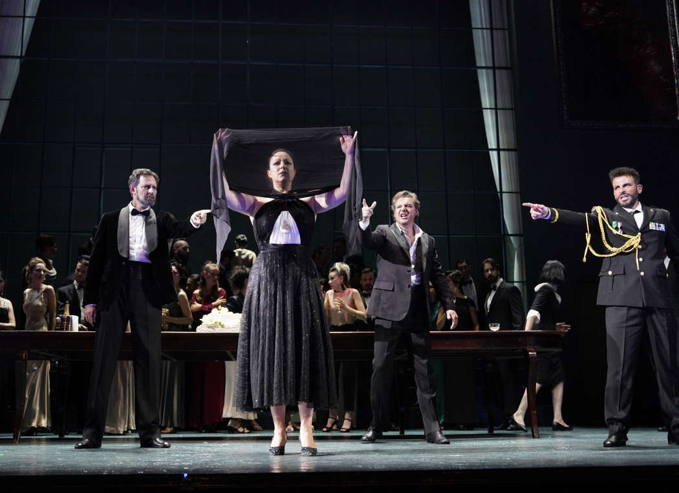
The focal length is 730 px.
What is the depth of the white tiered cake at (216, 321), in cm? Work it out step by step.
Edges: (200, 319), (241, 319)
Actual size ≈ 34.0 cm
Size in the image = 241 − 200 = 41 px
Distance from the camera = focal length × actual size / size in the image = 730 × 34.0 / 41 = 605.4 cm
